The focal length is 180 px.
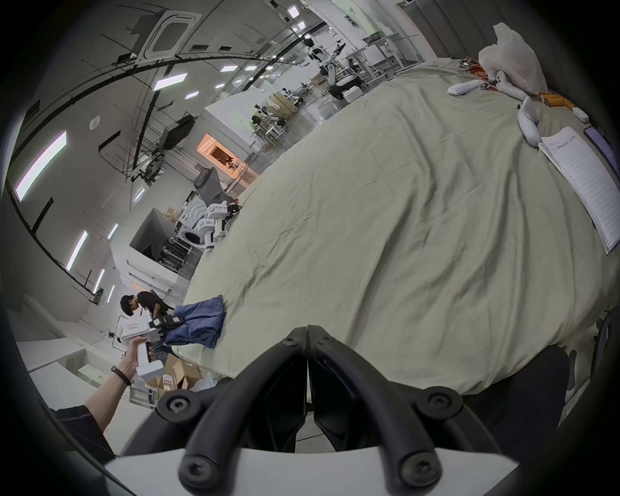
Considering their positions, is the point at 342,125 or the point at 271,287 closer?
the point at 271,287

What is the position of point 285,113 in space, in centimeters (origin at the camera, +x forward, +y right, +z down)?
(572.2, -94.3, -511.9)

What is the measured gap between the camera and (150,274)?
15.991 feet

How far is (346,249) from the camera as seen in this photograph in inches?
12.02

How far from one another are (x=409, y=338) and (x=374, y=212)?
0.684ft

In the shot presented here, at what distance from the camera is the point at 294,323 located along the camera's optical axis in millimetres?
299

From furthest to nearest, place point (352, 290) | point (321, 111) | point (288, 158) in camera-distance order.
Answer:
1. point (321, 111)
2. point (288, 158)
3. point (352, 290)

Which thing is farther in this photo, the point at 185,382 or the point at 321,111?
the point at 321,111

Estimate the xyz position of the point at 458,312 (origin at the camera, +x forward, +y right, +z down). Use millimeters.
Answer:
(145, 157, 68)

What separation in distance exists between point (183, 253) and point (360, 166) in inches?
275.92

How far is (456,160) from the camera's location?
0.22 metres

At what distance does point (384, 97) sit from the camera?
539 millimetres

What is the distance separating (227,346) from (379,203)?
48.5cm

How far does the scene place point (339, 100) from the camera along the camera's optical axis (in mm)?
3017

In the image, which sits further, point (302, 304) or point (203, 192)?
point (203, 192)

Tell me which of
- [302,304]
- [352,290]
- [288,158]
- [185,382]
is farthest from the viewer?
[185,382]

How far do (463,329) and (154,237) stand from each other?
26.078 ft

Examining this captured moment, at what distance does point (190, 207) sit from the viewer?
2471mm

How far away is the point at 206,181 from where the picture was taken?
207.5cm

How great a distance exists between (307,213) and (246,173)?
5949mm

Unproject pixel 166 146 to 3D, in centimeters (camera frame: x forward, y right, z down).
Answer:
(469.4, -528.5, -373.9)

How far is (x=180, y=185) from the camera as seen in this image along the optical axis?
20.338ft

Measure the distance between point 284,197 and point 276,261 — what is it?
0.28 metres
